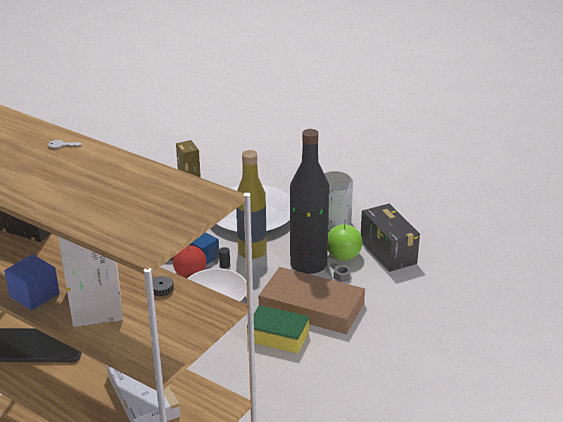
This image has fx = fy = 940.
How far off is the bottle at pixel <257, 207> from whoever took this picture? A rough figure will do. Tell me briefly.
That's 187 cm.

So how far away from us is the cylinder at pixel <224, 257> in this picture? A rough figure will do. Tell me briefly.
Depth: 189 cm.

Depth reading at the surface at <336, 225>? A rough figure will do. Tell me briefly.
200 cm.

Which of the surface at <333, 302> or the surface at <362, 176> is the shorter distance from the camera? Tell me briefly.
The surface at <333, 302>, by the look of it.

